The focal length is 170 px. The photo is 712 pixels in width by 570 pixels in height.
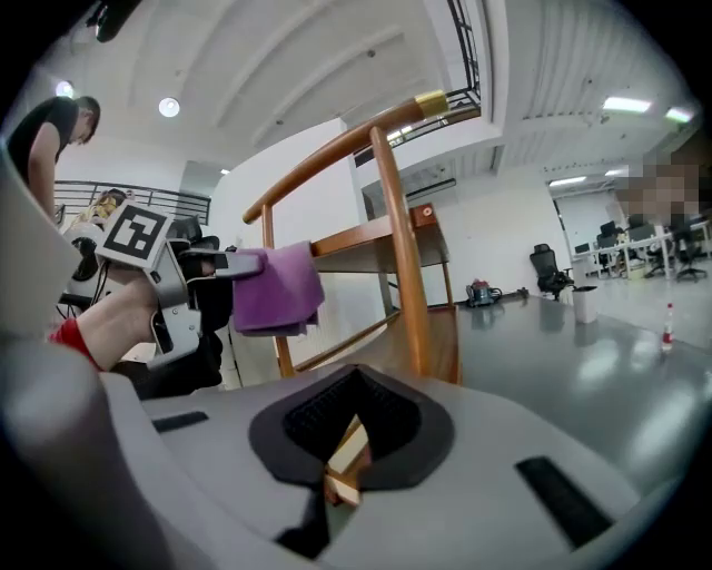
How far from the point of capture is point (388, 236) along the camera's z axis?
0.17 meters

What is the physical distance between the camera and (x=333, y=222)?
3.329ft

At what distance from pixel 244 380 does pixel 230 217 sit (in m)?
2.26

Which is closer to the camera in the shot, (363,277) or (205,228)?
(363,277)

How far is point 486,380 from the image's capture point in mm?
701

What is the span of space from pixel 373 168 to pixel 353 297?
236.5cm

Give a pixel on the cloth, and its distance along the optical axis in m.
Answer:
(275,290), 0.214 m

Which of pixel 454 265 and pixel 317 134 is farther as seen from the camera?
pixel 454 265

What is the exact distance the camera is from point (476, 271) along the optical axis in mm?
2685

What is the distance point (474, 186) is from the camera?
2534mm

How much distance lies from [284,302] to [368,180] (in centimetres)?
275.3

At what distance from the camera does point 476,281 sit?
8.374 feet

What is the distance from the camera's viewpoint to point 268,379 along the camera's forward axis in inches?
35.47

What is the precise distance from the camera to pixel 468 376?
79.0 centimetres

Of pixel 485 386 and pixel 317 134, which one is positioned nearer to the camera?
pixel 485 386

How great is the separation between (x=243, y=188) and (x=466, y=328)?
126.94 inches

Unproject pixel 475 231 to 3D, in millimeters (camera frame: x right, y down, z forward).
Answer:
(2177, -1002, 2638)

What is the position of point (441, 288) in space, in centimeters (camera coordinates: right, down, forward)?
(162.8, 7.1, 306.4)
